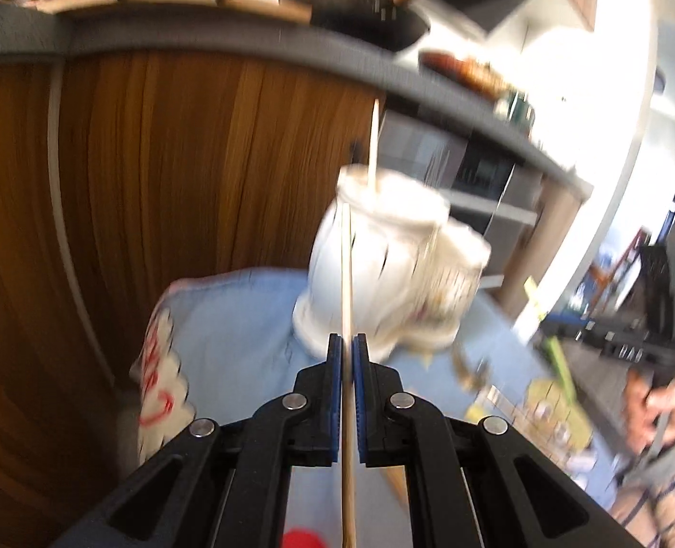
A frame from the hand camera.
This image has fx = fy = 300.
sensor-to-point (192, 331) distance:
0.224 m.
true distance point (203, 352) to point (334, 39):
0.371 m.
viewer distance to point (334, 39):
0.279 m.
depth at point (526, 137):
0.502 m.
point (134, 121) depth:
0.264 m.
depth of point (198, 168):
0.341 m.
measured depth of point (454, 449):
0.058 m.
